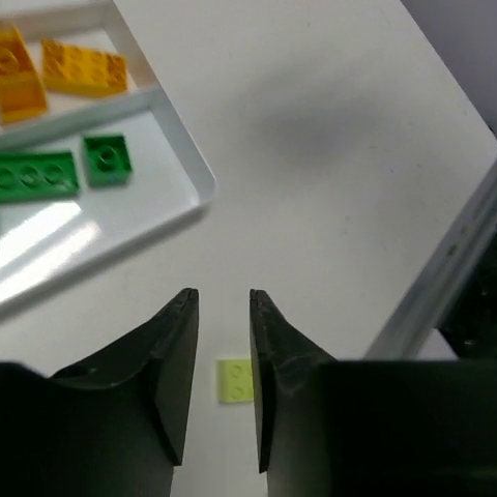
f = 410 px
Operator: If the small lego near (x=74, y=69) and the pale yellow-green lego near (x=235, y=372) swapped places, on which side of the small lego near (x=74, y=69) would the pale yellow-green lego near (x=235, y=372) then be in the image, left or right?
Robot: left
Operator: For a person facing the camera, which one is on their left, the small lego near (x=74, y=69) or the pale yellow-green lego near (x=235, y=372)?
Robot: the pale yellow-green lego
Operator: If this photo were turned upside down, which would then appear lower in it: the pale yellow-green lego near (x=235, y=372) or the small lego near (x=74, y=69)?
Robot: the small lego
Operator: Going by the picture, should the white tray near (x=49, y=240) be shifted right or left to make it less off-centre?
Robot: right
